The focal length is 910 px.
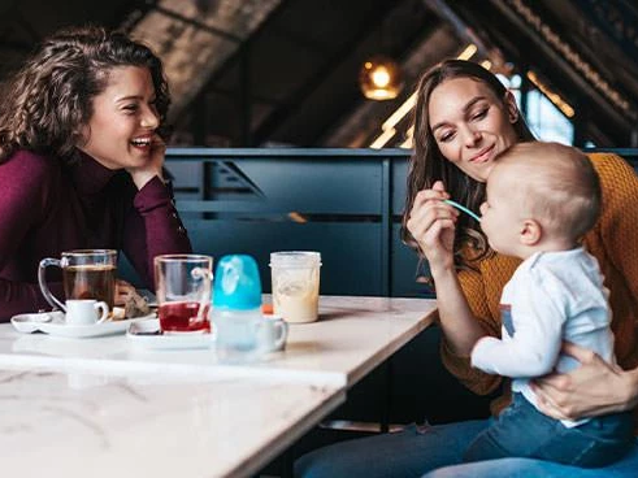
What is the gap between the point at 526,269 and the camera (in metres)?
1.36

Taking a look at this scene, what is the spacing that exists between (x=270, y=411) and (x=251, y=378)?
17 centimetres

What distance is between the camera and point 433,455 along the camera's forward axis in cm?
172

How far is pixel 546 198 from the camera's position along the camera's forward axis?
1.36m

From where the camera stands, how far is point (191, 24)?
402 inches

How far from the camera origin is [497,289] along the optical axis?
1.86 m

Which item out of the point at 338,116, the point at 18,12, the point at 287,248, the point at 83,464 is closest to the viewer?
the point at 83,464

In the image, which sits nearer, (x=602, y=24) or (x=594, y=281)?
(x=594, y=281)

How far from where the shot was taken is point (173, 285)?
146 centimetres

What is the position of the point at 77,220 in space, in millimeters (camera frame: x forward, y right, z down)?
(2071, -548, -43)

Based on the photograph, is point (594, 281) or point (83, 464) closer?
point (83, 464)

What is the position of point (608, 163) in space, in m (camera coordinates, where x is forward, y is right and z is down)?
(1.72, 0.55, -0.15)

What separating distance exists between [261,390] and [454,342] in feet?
2.37

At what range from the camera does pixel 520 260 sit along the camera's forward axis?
6.03 feet

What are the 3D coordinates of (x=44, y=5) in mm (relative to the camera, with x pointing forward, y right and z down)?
(8599, -2580, -2196)

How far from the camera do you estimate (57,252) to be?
2.00 metres

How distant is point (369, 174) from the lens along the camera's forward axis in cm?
298

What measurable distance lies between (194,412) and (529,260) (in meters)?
0.59

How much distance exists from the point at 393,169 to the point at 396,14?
1186 centimetres

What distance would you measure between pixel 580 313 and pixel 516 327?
0.31 feet

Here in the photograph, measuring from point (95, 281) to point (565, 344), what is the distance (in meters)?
0.83

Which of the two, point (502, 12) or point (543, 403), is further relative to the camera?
point (502, 12)

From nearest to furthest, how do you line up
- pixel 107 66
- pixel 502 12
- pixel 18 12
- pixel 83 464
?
pixel 83 464
pixel 107 66
pixel 18 12
pixel 502 12
